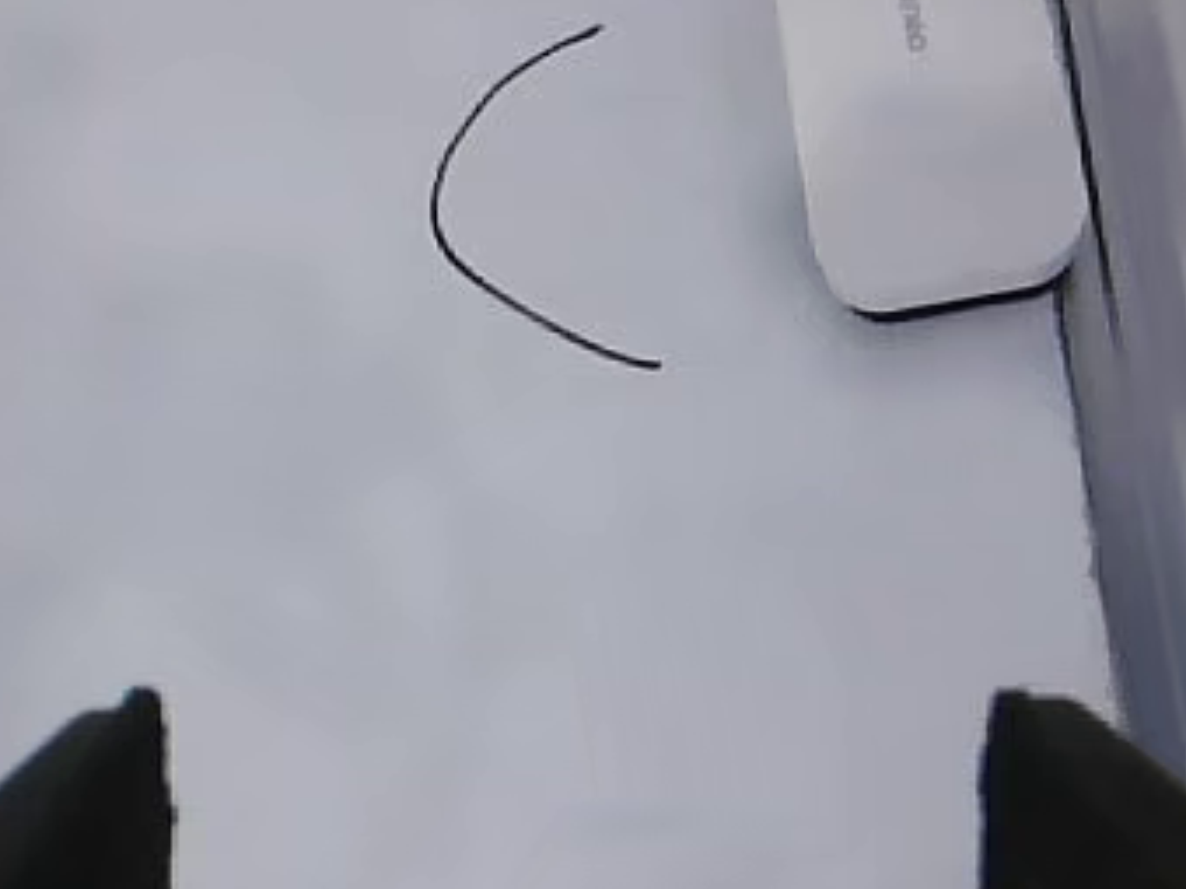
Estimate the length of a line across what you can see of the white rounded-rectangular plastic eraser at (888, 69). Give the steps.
Actual span ≈ 6.1 cm
Endpoints: (790, 86), (1056, 42)
Span in pixels = √((1056 - 790)² + (86 - 42)²) = 270 px
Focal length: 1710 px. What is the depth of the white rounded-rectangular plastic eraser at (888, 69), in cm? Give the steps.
Distance from the camera = focal length × actual span / span in pixels = 1710 × 6.1 / 270 = 38.6 cm
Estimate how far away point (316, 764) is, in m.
0.404
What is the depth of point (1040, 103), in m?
0.388
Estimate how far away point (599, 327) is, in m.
0.428
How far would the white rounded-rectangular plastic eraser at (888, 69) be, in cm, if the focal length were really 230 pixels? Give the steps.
Distance from the camera = focal length × actual span / span in pixels = 230 × 6.1 / 270 = 5.2 cm
